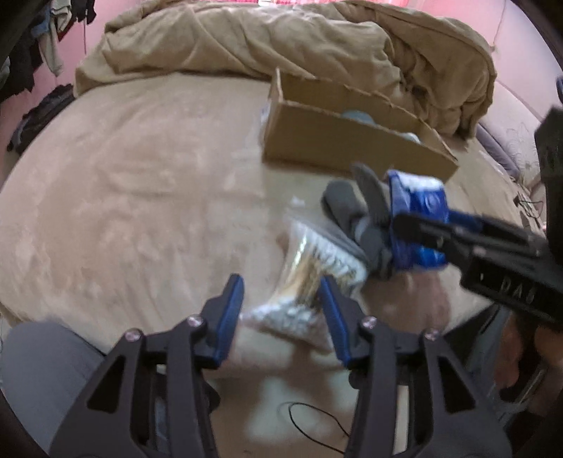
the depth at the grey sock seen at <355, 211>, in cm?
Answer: 17.1 cm
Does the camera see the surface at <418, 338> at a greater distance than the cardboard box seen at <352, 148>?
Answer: no
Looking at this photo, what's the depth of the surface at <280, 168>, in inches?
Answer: 8.4 in
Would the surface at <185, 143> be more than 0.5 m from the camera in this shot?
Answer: no
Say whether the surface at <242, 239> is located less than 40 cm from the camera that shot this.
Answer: yes
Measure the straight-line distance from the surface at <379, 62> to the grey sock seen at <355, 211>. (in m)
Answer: 0.403 m
